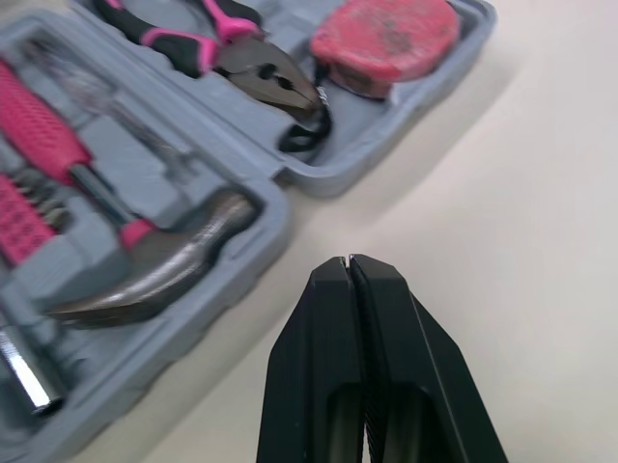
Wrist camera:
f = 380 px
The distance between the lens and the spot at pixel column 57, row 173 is 15.3 cm.
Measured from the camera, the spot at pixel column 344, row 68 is 16.5 cm away.
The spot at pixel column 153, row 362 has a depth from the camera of 11.7 cm.
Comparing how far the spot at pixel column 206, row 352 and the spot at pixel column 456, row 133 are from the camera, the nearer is the spot at pixel column 206, row 352.
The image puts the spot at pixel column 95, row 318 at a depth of 12.3 cm.
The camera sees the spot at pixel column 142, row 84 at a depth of 17.2 cm.
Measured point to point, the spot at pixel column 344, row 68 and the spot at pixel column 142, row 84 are 9.1 cm apart.
